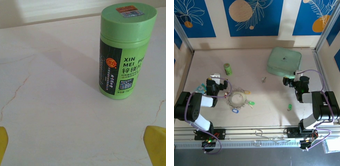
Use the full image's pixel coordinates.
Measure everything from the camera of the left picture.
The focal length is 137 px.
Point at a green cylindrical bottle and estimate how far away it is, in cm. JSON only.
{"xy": [124, 52], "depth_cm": 13.0}
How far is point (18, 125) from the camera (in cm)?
17.8
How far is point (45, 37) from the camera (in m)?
0.331
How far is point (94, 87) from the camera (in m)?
0.207
